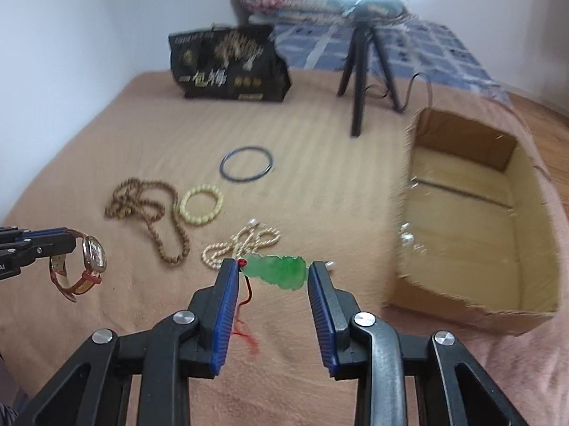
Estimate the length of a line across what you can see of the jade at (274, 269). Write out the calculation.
Real size ≈ 1.4 cm
Edges: (273, 284), (275, 255)
Size in the image = √((275 − 273)² + (284 − 255)²) = 29 px
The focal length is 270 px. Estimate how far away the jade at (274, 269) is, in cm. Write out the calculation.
Distance from the camera = focal length × real size ÷ size in the image = 270 × 1.4 ÷ 29 = 13.0 cm
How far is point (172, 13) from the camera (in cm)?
71.0
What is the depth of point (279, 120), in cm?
43.3
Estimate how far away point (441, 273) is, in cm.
21.6
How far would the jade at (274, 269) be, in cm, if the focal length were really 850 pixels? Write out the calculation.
Distance from the camera = focal length × real size ÷ size in the image = 850 × 1.4 ÷ 29 = 41.0 cm
